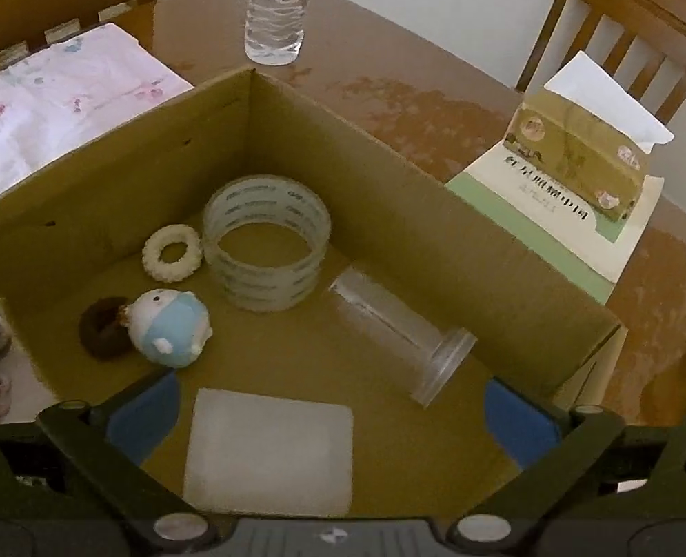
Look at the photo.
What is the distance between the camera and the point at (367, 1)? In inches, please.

Approximately 53.0 inches

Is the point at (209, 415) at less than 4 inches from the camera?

No

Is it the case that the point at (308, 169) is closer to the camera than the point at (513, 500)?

No

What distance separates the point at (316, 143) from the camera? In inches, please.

Approximately 12.7 inches

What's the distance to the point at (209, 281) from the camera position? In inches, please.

Approximately 13.4 inches

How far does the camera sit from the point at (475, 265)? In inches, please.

Approximately 11.5 inches

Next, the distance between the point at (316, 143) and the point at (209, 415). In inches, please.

Approximately 7.1 inches

